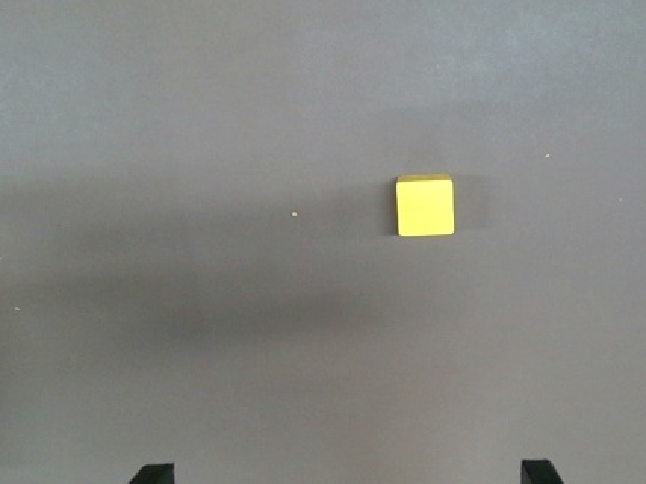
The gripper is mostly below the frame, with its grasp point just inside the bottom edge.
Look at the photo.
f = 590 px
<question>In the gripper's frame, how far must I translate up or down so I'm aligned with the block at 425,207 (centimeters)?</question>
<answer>Move the gripper 6.4 cm up.</answer>
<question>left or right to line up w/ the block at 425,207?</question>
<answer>Right, as far as I can tell.</answer>
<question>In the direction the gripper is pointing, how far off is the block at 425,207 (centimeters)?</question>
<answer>Around 36.4 cm to go.</answer>
